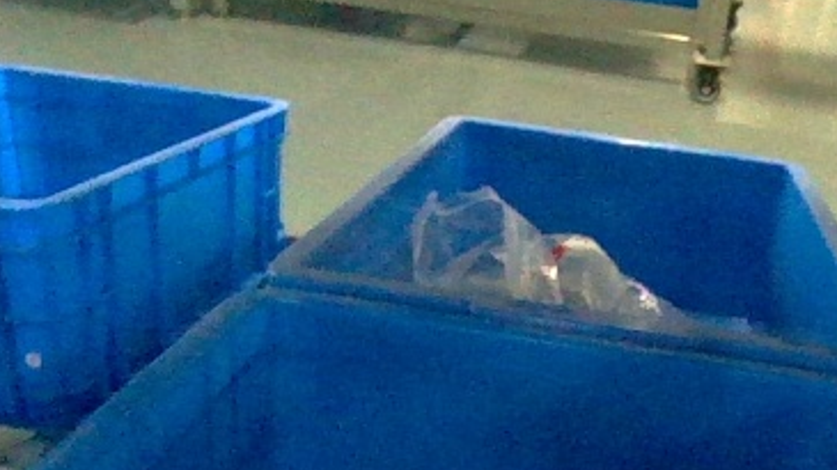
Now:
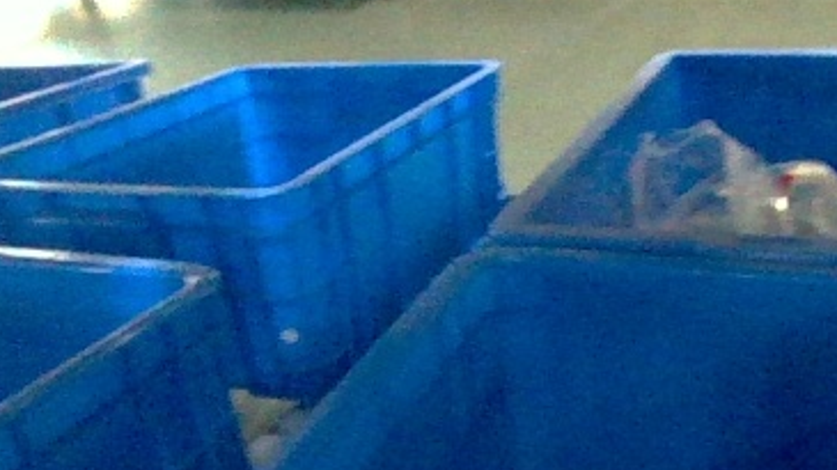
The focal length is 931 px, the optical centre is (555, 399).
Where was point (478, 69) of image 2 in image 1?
[266, 107]
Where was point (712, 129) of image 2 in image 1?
[492, 195]
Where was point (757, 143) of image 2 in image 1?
[534, 213]
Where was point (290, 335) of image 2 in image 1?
[32, 360]
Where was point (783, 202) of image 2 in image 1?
[554, 272]
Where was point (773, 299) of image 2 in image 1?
[539, 361]
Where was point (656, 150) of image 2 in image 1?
[439, 209]
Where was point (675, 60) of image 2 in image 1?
[463, 125]
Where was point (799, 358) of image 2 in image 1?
[559, 418]
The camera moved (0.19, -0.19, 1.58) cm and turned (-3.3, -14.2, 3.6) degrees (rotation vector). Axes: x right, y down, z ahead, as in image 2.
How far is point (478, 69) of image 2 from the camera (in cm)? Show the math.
Match in image 1: (266, 107)
Lens distortion: small
Without the rotation = (266, 107) rotated by (3.3, 14.2, -3.6) degrees = (484, 73)
Parallax in x = 484 − 478 = 6 px, too small to triangulate
Depth by eye ≈ 93.0 cm
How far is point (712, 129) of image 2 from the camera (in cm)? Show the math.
Match in image 1: (492, 195)
Lens distortion: small
Without the rotation = (492, 195) rotated by (3.3, 14.2, -3.6) degrees = (710, 132)
Parallax in y = 132 − 129 = 3 px, too small to triangulate
Depth by eye ≈ 70.3 cm
